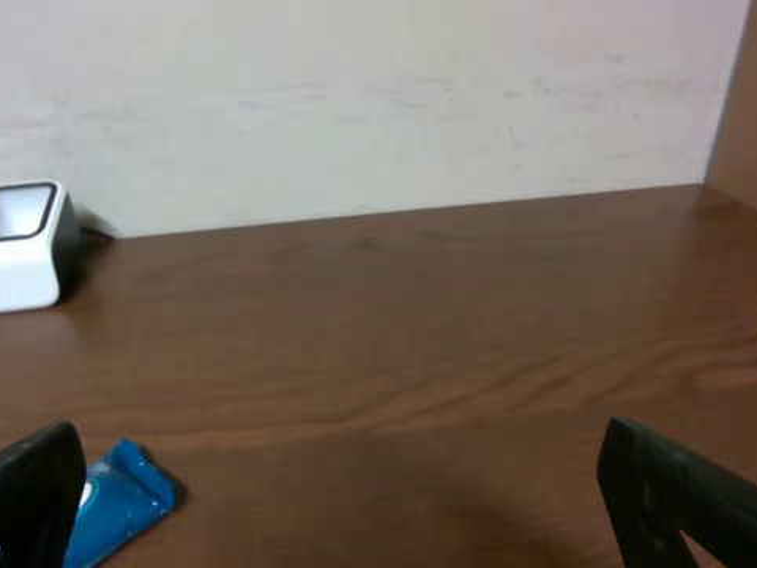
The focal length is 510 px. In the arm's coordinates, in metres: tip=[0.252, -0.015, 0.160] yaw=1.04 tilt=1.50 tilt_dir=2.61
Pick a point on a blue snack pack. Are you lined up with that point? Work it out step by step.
Blue snack pack: at (126, 499)
Spot straight below the gripper: below the picture
Gap right in the picture ≈ -0.121 m
Gap up in the picture ≈ 0.112 m
Picture right, in the arm's axes = (cos(yaw), sin(yaw)) = (cos(1.04), sin(1.04)) = (0.506, 0.862)
Picture up, in the arm's axes = (-sin(yaw), cos(yaw)) = (-0.862, 0.506)
Move = gap right * picture right + gap up * picture up = -0.121 * (0.506, 0.862) + 0.112 * (-0.862, 0.506) = (-0.158, -0.048) m
Goal = tip + move = (0.252, -0.015) + (-0.158, -0.048) = (0.094, -0.063) m
Length of the move = sqrt((-0.158)^2 + (-0.048)^2) = 0.165 m
Lined up (within 0.02 m)? 0.165 >= 0.02, so no
